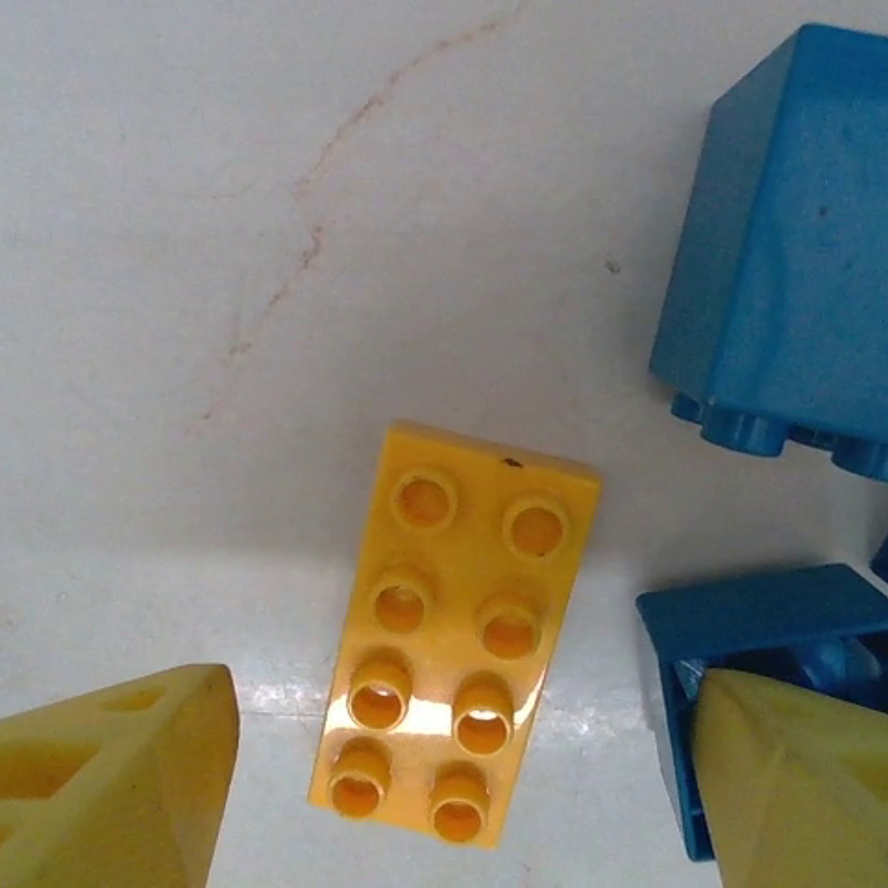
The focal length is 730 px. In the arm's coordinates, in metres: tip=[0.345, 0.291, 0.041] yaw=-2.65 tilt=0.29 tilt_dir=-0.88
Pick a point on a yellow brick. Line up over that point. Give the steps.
Yellow brick: at (452, 629)
Spot straight below the gripper: (472, 650)
Gap right in the picture ≈ -0.003 m
Gap up in the picture ≈ 0.003 m
Picture right, in the arm's axes = (cos(yaw), sin(yaw)) = (cos(-2.65), sin(-2.65)) = (-0.882, -0.472)
Picture up, in the arm's axes = (-sin(yaw), cos(yaw)) = (0.472, -0.882)
Move = gap right · picture right + gap up · picture up = -0.003 · (-0.882, -0.472) + 0.003 · (0.472, -0.882) = (0.004, -0.001) m
New position = tip + move = (0.345, 0.291) + (0.004, -0.001) = (0.349, 0.290) m
Distance to move = √(0.004² + (-0.001)²) = 0.004 m
Lined up before the move (within 0.02 m)? 0.004 < 0.02, so yes
